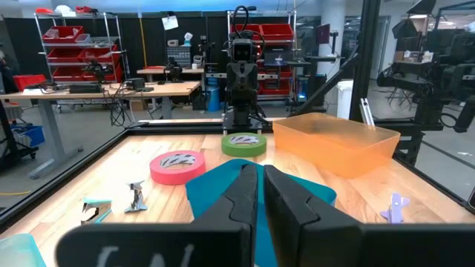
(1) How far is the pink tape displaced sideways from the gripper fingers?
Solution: left by 15.5 centimeters
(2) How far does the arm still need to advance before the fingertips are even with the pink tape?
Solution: about 31.8 centimeters
